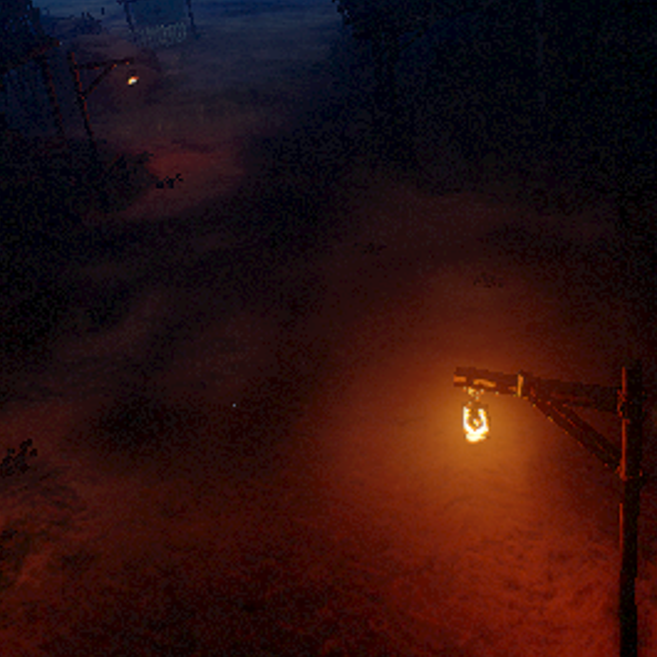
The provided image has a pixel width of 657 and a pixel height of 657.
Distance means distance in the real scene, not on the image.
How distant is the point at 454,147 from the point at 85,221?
9036 millimetres

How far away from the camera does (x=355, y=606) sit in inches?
374

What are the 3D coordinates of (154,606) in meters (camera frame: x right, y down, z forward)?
(-1.85, 2.90, 9.97)

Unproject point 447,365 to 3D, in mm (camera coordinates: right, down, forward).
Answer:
(1892, 499, 12760)

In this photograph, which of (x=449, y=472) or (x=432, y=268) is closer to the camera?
(x=449, y=472)

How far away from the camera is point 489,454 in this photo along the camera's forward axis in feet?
36.1

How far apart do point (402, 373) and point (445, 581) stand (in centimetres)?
382

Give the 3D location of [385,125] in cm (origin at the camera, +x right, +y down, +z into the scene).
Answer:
(147, -530, 2000)

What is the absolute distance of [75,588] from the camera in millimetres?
10373

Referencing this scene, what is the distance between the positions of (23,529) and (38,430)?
6.54 feet

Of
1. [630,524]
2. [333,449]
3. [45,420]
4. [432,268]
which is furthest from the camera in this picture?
[432,268]

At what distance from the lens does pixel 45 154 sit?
21507mm

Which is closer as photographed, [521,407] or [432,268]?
[521,407]

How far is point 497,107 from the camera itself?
64.9ft

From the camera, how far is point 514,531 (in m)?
9.91

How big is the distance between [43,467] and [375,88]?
15.1 metres

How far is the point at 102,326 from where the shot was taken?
602 inches

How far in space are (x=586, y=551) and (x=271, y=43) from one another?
98.1 ft

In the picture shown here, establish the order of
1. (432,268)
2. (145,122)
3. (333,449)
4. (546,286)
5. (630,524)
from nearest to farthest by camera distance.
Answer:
(630,524), (333,449), (546,286), (432,268), (145,122)

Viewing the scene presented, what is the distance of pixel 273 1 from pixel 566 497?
1626 inches

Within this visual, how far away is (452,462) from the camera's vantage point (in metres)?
11.0

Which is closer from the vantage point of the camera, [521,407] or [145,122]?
[521,407]

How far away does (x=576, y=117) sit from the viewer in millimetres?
19697
